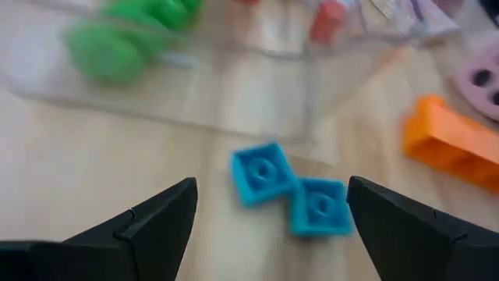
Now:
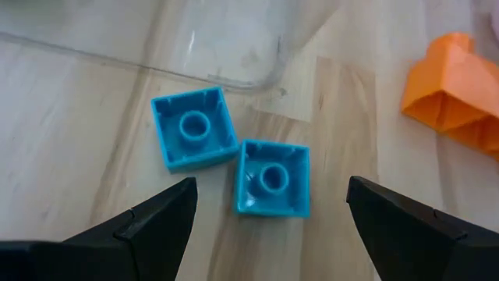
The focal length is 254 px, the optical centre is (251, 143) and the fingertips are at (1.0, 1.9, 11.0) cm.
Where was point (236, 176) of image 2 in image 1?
[291, 205]
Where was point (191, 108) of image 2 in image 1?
[259, 157]
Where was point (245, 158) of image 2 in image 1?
[301, 191]
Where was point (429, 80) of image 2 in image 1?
[420, 129]
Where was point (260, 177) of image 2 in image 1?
[313, 205]
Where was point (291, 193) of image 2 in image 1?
[337, 216]
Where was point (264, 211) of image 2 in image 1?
[316, 229]
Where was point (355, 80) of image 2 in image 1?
[365, 134]
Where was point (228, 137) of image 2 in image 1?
[284, 177]
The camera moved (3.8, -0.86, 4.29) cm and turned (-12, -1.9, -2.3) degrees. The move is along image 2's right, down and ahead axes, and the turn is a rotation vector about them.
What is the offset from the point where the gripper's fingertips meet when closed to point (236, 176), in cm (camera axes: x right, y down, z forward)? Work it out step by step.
Same point in image 1: (291, 205)
Lens distortion: small
Corrected for the turn = (291, 205) rotated by (12, 1.9, 2.3) degrees = (297, 152)
Parallax in x = 297 - 236 = 61 px
Pixels from centre = 297 - 251 = 46 px
Depth = (focal length × move right - pixels from centre × move ahead) / parallax = (254 × 3.8 - 46 × 4.29) / 61 = (965.2 - 197.34) / 61 = 767.86 / 61 = 12.6 cm
Right of the camera = (x - centre x) × depth / focal length = (236 - 251) × 12.6 / 254 = -0.7 cm
Down from the camera = (y - centre y) × depth / focal length = (176 - 143) × 12.6 / 254 = 1.6 cm
Offset = (right, down, depth) - fingertips = (-0.7, 1.6, 12.6) - (1.0, 1.9, 11.0) = (-1.7, -0.3, 1.6) cm
Is that point where the fingertips would close? no
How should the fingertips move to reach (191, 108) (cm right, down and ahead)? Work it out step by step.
Same point in image 1: (259, 157)
Lens distortion: small
Corrected for the turn = (259, 157) rotated by (12, 1.9, 2.3) degrees = (268, 104)
Parallax in x = 268 - 191 = 77 px
Pixels from centre = 268 - 251 = 17 px
Depth = (focal length × move right - pixels from centre × move ahead) / parallax = (254 × 3.8 - 17 × 4.29) / 77 = (965.2 - 72.93) / 77 = 892.27 / 77 = 11.6 cm
Right of the camera = (x - centre x) × depth / focal length = (191 - 251) × 11.6 / 254 = -2.7 cm
Down from the camera = (y - centre y) × depth / focal length = (108 - 143) × 11.6 / 254 = -1.6 cm
Offset = (right, down, depth) - fingertips = (-2.7, -1.6, 11.6) - (1.0, 1.9, 11.0) = (-3.7, -3.5, 0.6) cm
Is that point where the fingertips would close? no
